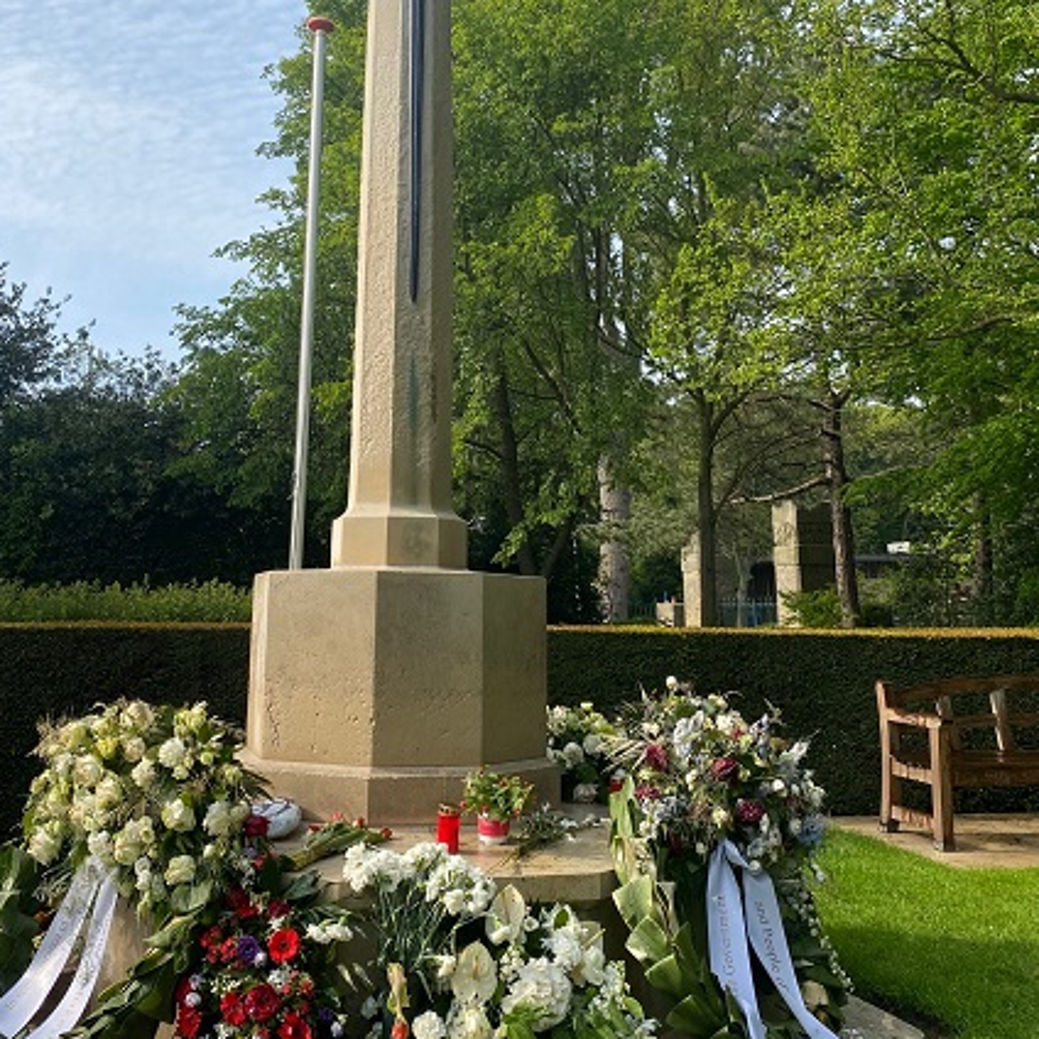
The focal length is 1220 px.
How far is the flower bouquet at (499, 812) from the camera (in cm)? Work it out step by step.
Edges: (497, 772), (497, 845)
True span ≈ 27.6 cm
Span in the image = 845 - 772 = 73 px
Depth = focal length × true span / span in the image = 1220 × 27.6 / 73 = 461.3 cm
